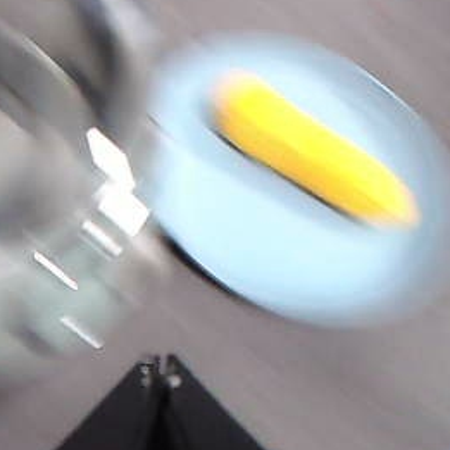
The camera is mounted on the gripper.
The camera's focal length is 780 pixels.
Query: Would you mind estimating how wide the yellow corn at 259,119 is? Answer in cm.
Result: roughly 4.1 cm
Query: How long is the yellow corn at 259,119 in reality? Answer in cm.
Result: roughly 15.2 cm
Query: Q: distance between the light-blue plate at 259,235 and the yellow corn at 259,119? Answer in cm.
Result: roughly 7.5 cm
